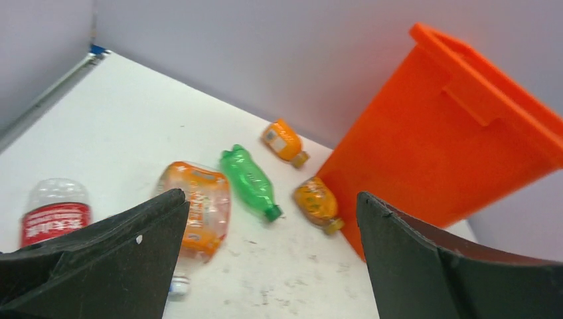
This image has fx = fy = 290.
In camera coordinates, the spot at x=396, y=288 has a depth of 9.6 cm.
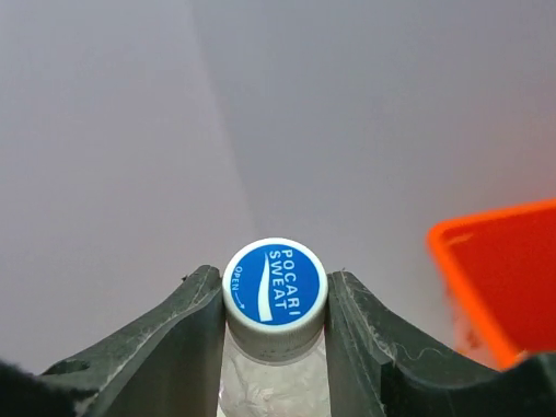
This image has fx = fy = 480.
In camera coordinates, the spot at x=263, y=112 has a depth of 91.7 cm.
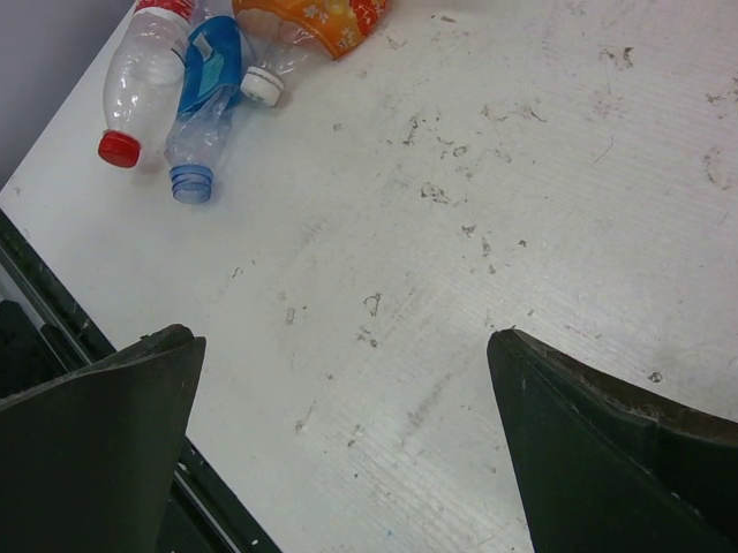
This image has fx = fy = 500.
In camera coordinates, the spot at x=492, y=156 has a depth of 30.9 cm.
